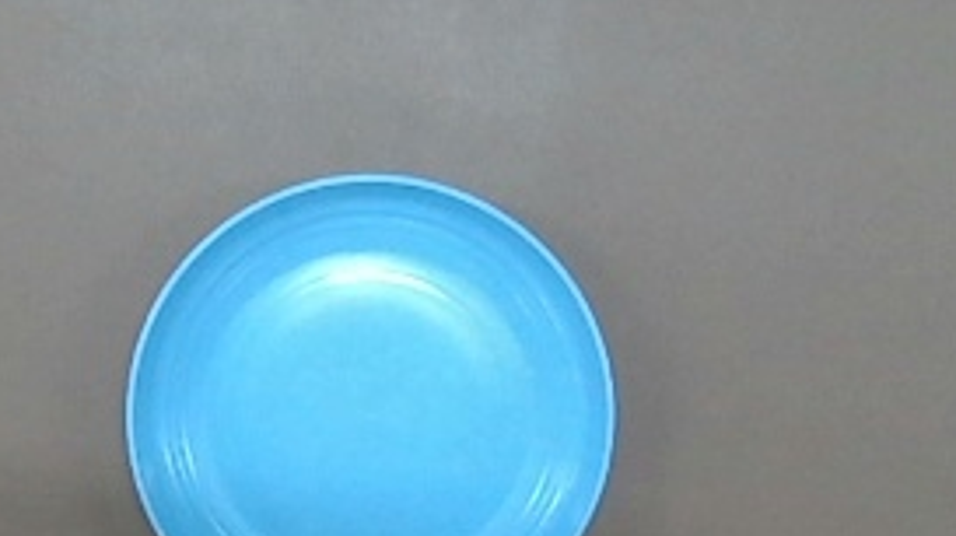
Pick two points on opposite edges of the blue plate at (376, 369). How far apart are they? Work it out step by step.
True size ≈ 19.8 cm
Opposite edges: (127, 415), (614, 415)
Size in the image = 614 − 127 = 487 px
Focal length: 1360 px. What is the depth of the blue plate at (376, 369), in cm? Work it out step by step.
Distance from the camera = focal length × true size / size in the image = 1360 × 19.8 / 487 = 55.3 cm
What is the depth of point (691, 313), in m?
0.568
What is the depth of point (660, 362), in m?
0.571
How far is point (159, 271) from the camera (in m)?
0.566
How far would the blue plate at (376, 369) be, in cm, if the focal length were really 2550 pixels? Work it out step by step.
Distance from the camera = focal length × true size / size in the image = 2550 × 19.8 / 487 = 103.7 cm
